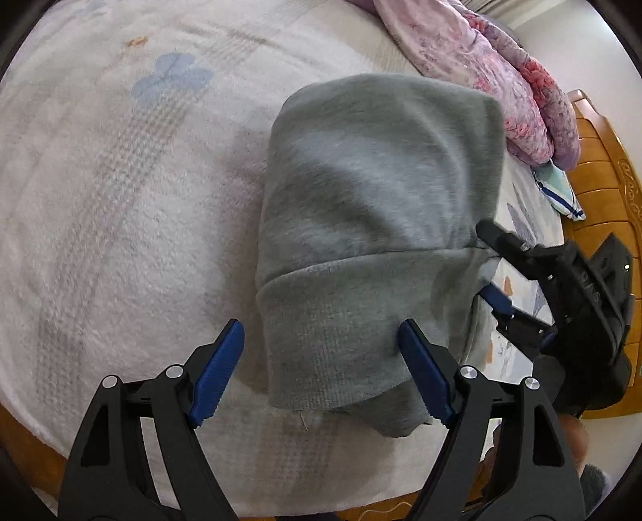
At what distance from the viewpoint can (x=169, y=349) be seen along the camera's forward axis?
0.449 ft

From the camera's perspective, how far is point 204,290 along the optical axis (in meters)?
0.15

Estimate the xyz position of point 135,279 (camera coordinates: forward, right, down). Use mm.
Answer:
(134, -127, 14)

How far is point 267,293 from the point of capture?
11.8 centimetres

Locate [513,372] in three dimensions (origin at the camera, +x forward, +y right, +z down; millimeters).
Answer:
(332, 380, 224)

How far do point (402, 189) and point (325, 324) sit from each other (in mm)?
80

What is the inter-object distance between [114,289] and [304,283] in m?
0.14

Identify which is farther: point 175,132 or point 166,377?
point 175,132

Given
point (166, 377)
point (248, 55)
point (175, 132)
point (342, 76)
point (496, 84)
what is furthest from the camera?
point (496, 84)

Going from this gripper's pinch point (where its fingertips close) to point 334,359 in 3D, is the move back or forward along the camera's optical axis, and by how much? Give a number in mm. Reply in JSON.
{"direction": "back", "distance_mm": 21}

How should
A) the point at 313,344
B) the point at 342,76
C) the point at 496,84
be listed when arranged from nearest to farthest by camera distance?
the point at 313,344, the point at 342,76, the point at 496,84

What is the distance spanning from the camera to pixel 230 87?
0.18 meters

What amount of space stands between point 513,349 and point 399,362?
40.2 cm

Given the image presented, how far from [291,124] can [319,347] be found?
127 mm

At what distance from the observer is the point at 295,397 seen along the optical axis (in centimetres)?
11.3

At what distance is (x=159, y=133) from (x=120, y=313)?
0.14m

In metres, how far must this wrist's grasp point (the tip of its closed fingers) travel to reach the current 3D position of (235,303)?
0.07

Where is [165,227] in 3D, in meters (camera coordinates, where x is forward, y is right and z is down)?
(0.148, -0.110, -0.022)

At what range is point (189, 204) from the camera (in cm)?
15.8

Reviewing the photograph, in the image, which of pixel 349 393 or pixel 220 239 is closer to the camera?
pixel 349 393

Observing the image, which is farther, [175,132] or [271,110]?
[271,110]

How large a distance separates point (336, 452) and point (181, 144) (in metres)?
0.30

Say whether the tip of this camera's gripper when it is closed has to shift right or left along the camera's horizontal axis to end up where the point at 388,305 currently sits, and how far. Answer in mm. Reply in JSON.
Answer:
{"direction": "right", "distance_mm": 33}

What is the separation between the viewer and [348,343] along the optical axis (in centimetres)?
11.0

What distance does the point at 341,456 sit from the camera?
0.17m

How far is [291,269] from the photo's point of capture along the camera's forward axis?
0.374 ft

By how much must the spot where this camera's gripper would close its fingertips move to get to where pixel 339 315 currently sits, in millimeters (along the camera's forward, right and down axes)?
(-20, 9, -9)
